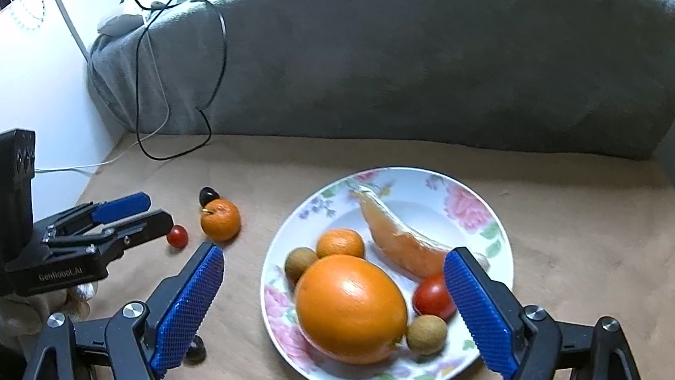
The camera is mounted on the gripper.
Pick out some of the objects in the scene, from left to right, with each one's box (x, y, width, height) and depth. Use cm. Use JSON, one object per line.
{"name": "large orange fruit", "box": [295, 254, 112, 111], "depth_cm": 14.9}
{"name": "peeled citrus segment", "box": [356, 186, 134, 92], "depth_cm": 19.4}
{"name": "red tomato", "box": [412, 273, 45, 48], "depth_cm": 17.1}

